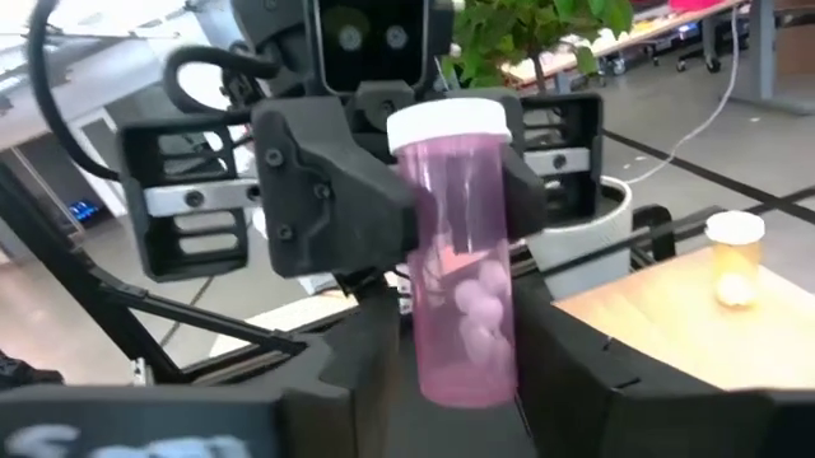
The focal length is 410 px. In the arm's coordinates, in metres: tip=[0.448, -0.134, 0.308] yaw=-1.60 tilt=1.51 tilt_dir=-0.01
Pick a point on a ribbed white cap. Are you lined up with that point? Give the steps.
Ribbed white cap: pixel (447, 122)
Spot straight below the gripper: (449, 301)
Gap right in the image ≈ 0.014 m
Gap up in the image ≈ -0.004 m
Image right, in the arm's axes = (cos(yaw), sin(yaw)) = (cos(-1.60), sin(-1.60)) = (-0.029, -1.000)
Image up, in the arm's axes = (-sin(yaw), cos(yaw)) = (1.000, -0.029)
Move = gap right * image right + gap up * image up = 0.014 * (-0.029, -1.000) + (-0.004) * (1.000, -0.029) = (-0.004, -0.014) m
Target = tip + move = (0.448, -0.134) + (-0.004, -0.014) = (0.444, -0.148) m
Distance to move = sqrt((-0.004)^2 + (-0.014)^2) = 0.015 m
Lined up (within 0.02 m)? 0.015 < 0.02, so yes
